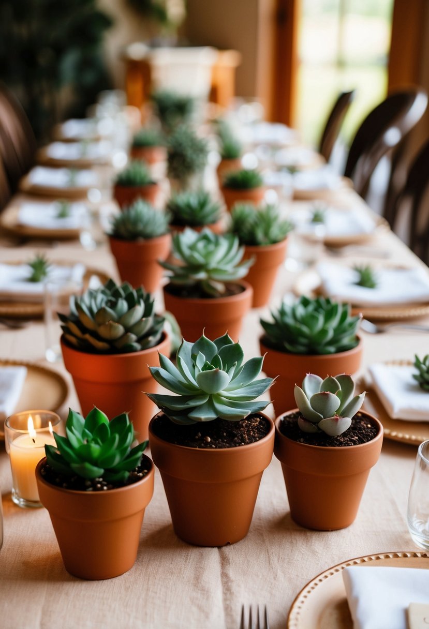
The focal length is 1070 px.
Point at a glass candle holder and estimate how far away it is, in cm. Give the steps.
Location: (28, 450)
Edge pixels: (20, 506), (34, 410)
Apparent size = sqrt((34 - 20)**2 + (506 - 410)**2) = 97 px
Physical size ~ 8.5 cm
Depth = focal length * physical size / apparent size = 1070 * 8.5 / 97 = 93.8 cm
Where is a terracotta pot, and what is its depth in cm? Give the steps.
Location: (212, 488)
Edge pixels: (165, 491), (259, 483)
Apparent size = sqrt((259 - 165)**2 + (491 - 483)**2) = 94 px
Physical size ~ 7.6 cm
Depth = focal length * physical size / apparent size = 1070 * 7.6 / 94 = 86.5 cm
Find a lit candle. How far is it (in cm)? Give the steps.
Location: (28, 460)
Edge pixels: (21, 497), (31, 416)
Apparent size = sqrt((31 - 21)**2 + (497 - 416)**2) = 82 px
Physical size ~ 7.2 cm
Depth = focal length * physical size / apparent size = 1070 * 7.2 / 82 = 94.0 cm
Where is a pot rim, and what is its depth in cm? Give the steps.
Location: (215, 450)
Edge pixels: (149, 436), (271, 436)
Apparent size = 271 - 149 = 122 px
Physical size ~ 9.8 cm
Depth = focal length * physical size / apparent size = 1070 * 9.8 / 122 = 86.0 cm
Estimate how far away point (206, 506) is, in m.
0.874
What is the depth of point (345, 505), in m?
0.906
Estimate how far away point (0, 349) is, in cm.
127.4
